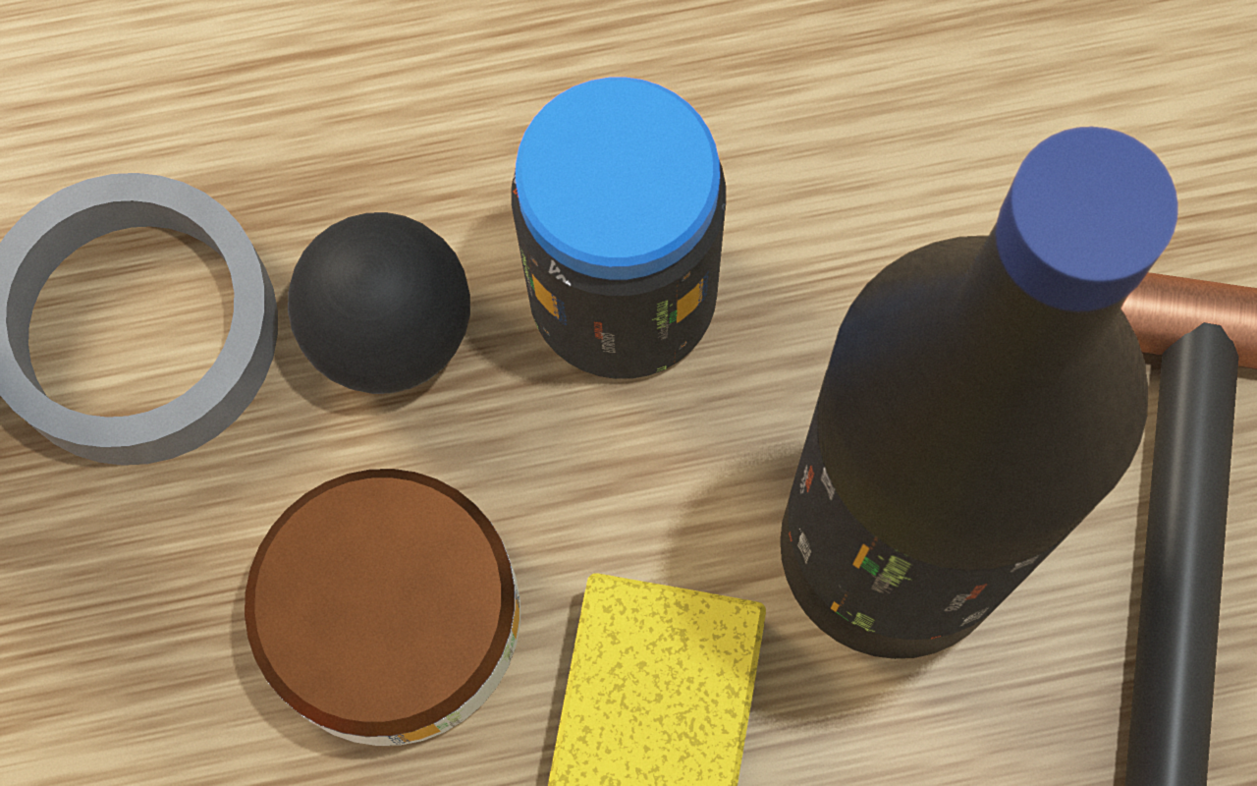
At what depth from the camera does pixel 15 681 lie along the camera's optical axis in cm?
62.7

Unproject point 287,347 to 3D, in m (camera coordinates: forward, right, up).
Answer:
(0.659, -0.117, 0.016)

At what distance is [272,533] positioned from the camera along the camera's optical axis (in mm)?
606

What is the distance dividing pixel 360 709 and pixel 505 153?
0.206 metres

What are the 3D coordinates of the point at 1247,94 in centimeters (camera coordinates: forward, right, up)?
(68.0, 22.0, 10.6)

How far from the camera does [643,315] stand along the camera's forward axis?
0.586m

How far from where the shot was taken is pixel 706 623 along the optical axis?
23.71 inches

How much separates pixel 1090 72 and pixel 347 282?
0.277m

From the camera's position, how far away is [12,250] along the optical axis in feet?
2.113

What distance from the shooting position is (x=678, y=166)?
556mm

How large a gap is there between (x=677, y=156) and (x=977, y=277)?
0.611ft

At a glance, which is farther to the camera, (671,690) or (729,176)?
(729,176)

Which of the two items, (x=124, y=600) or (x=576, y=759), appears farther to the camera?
(x=124, y=600)

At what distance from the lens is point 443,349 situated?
619 mm

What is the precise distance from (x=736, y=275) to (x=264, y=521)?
0.593 ft

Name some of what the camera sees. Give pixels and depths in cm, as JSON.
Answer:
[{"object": "jar", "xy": [620, 226], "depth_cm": 55.1}, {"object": "can", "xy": [383, 607], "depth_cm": 59.7}]

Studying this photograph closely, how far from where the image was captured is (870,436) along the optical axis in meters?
0.444

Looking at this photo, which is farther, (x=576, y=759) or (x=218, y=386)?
(x=218, y=386)
